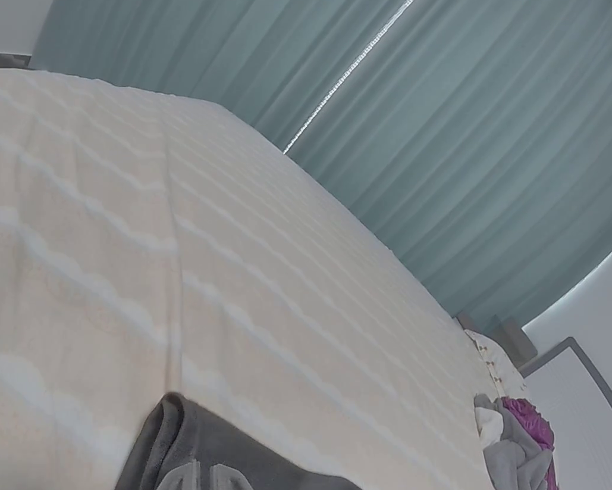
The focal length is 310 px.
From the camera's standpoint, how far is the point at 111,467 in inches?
3.61

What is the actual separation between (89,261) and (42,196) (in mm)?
73

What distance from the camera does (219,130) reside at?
0.757 m

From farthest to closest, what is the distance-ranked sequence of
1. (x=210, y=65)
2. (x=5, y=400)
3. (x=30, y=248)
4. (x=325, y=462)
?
(x=210, y=65) > (x=325, y=462) > (x=30, y=248) > (x=5, y=400)

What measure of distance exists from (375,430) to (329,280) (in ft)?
0.764

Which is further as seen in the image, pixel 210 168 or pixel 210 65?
pixel 210 65

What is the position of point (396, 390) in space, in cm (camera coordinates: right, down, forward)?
(12.7, 18.0, 38.3)

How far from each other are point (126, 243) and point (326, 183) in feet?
4.643

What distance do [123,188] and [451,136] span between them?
1559 mm

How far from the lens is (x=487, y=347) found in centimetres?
136.0

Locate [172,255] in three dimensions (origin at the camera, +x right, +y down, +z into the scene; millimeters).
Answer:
(-105, 6, 232)

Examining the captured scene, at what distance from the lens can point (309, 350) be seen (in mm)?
288

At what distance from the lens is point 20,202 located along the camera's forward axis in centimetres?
15.8

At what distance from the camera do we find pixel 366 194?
1585mm

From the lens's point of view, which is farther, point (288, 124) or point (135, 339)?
point (288, 124)

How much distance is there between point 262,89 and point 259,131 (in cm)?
19.8

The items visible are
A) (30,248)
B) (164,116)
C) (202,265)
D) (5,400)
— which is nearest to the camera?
(5,400)

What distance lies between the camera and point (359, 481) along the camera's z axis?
8.18 inches

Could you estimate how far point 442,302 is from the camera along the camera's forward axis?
1.783 metres

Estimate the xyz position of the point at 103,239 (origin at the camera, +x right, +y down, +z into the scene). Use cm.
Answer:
(-14.3, -1.0, 19.2)

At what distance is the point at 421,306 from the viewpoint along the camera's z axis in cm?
95.8

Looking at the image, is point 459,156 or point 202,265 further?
point 459,156

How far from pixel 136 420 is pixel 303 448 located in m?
0.124
